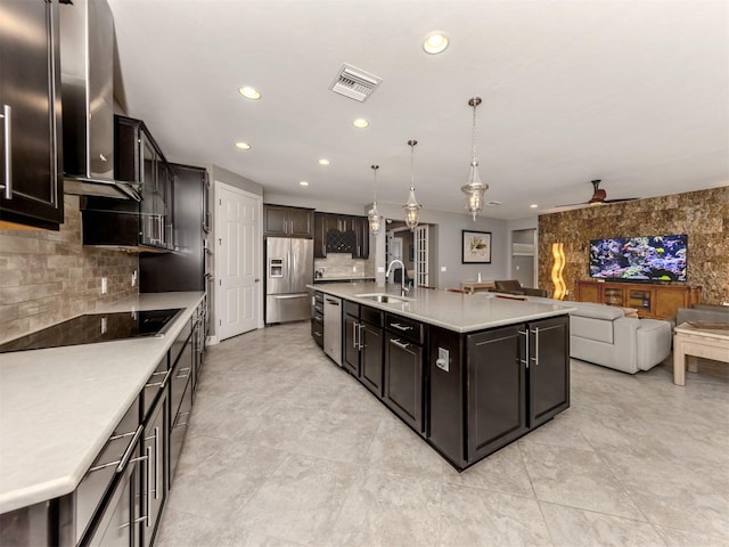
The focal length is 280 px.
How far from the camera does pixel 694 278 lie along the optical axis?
5.24 meters

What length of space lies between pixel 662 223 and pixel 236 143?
25.8 ft

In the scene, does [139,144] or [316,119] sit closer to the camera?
[139,144]

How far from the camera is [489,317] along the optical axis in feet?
5.93

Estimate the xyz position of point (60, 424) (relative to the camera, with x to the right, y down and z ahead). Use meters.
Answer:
(-0.75, 0.37, 0.69)

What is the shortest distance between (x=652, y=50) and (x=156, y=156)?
3682 mm

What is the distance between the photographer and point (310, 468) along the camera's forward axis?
1.71 m

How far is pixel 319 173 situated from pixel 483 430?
12.7 ft

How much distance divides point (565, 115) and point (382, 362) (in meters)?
2.77

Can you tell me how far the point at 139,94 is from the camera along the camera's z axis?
231 centimetres

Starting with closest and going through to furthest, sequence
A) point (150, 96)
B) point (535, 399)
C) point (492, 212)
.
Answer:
1. point (535, 399)
2. point (150, 96)
3. point (492, 212)

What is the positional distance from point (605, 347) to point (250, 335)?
4841 millimetres

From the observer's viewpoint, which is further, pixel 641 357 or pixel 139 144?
pixel 641 357

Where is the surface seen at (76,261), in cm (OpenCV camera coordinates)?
(-199, -8, 194)

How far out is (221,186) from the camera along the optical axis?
4148 mm

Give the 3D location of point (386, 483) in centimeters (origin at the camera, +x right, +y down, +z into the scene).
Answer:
(13, 120, 161)

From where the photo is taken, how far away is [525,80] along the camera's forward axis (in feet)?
6.75

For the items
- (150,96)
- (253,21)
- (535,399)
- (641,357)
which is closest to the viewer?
(253,21)

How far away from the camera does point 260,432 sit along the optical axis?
206 centimetres

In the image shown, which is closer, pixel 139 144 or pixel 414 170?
pixel 139 144

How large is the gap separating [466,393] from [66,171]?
2.29 metres

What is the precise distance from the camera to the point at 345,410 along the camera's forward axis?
2.37 metres

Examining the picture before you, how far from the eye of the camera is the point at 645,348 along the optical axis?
9.78ft
